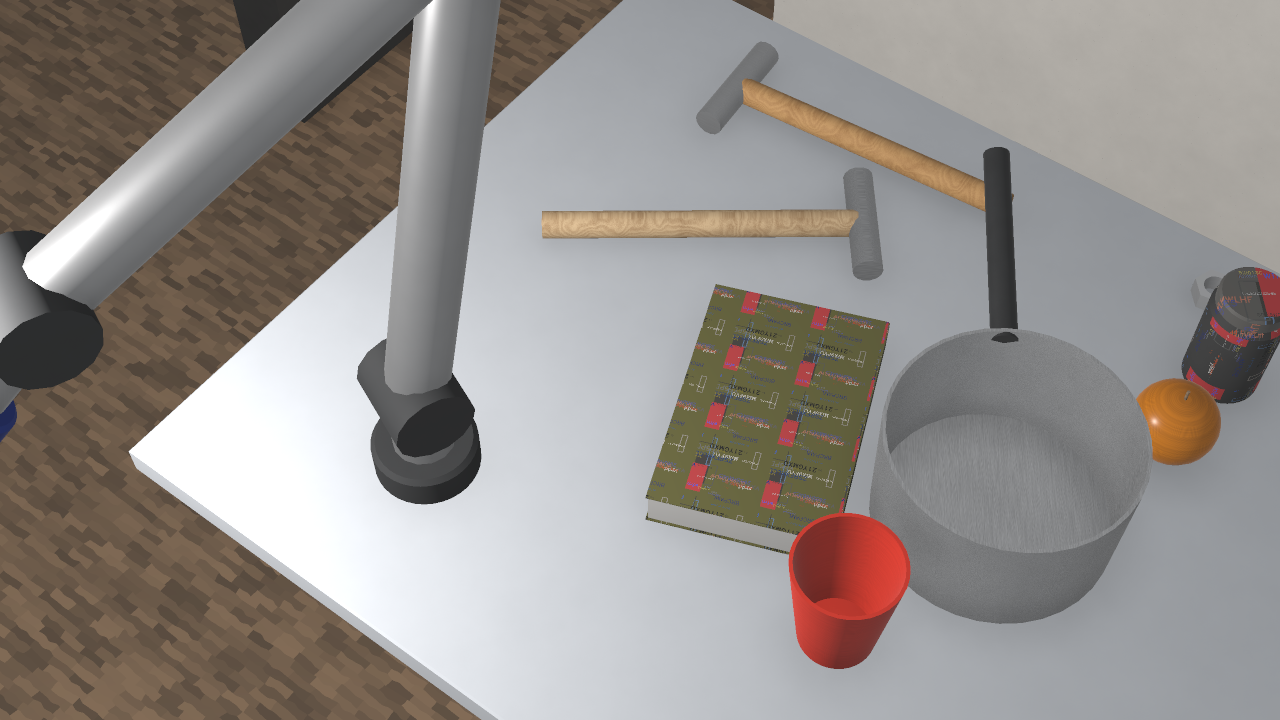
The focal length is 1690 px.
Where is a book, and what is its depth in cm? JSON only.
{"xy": [767, 419], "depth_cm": 136.7}
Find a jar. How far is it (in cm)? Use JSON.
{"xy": [1235, 335], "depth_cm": 134.0}
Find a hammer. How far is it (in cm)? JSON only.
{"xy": [742, 224], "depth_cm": 150.3}
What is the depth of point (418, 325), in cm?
121.1
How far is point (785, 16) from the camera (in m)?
2.054
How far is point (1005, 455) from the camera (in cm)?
138.1
